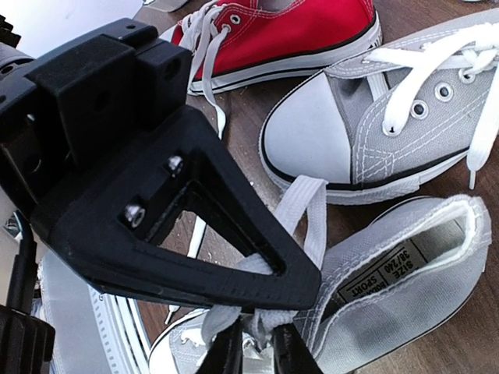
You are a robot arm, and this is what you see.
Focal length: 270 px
Query: Please say whether the grey sneaker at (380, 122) appears left or right of the red shoe in the photo.
Result: Right
Query: Would a robot that picked up the grey sneaker and carried it to the red shoe need to move it farther from the camera or closer to the camera?
Result: Farther
Query: To increase the distance from the red shoe, which vertical direction in the image should the gripper take?
Result: Down
Query: vertically in the picture, does the grey sneaker go down or up to reach the red shoe?
Result: Up
